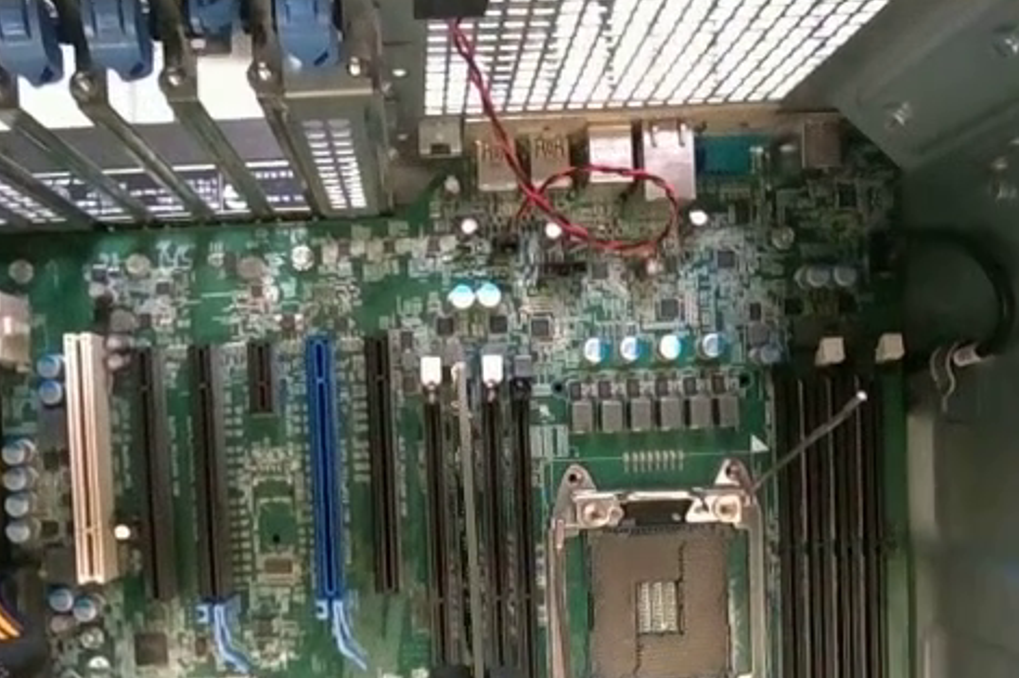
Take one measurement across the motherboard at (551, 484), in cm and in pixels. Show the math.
Real size: about 31.9 cm
Edge pixels: (7, 501), (902, 474)
Apparent size = sqrt((902 - 7)^2 + (501 - 474)^2) = 895 px
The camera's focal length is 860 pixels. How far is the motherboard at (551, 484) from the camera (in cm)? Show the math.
Distance from the camera = focal length * real size / apparent size = 860 * 31.9 / 895 = 30.7 cm
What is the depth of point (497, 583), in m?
0.30
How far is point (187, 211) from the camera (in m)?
0.29
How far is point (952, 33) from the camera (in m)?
0.20
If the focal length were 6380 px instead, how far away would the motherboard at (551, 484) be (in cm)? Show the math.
Distance from the camera = focal length * real size / apparent size = 6380 * 31.9 / 895 = 227.4 cm
